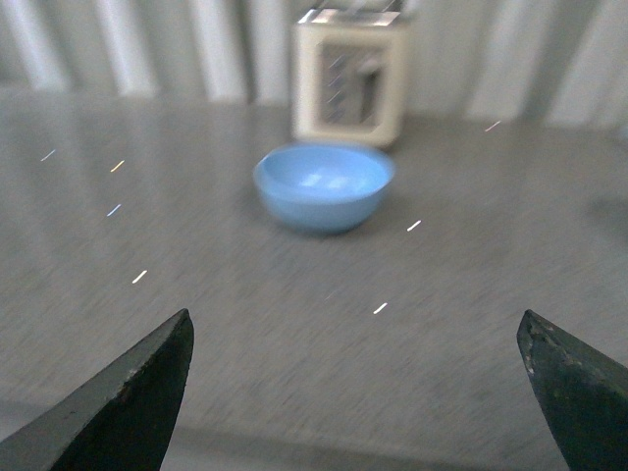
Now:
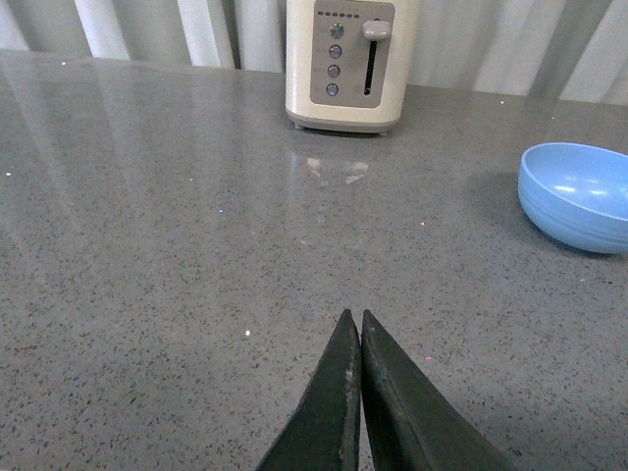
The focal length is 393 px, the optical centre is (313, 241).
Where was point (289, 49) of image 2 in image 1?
[296, 84]
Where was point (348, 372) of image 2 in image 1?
on the gripper
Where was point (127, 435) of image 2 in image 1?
hidden
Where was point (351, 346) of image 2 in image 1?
on the gripper
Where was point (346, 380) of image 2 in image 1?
on the gripper
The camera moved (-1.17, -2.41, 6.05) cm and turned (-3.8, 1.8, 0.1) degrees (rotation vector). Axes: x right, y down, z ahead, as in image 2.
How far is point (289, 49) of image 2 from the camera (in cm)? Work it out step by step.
Same point in image 1: (296, 84)
Lens distortion: small
With the camera's turn undone = (296, 84) rotated by (3.8, -1.8, -0.1) degrees = (283, 53)
Shift in x = 283 - 289 = -6 px, too small to triangulate
Depth by eye ≈ 47.0 cm
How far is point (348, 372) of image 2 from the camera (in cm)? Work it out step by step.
Same point in image 1: it moves with the camera, so can't triangulate
Depth by eye ≈ 7.6 cm
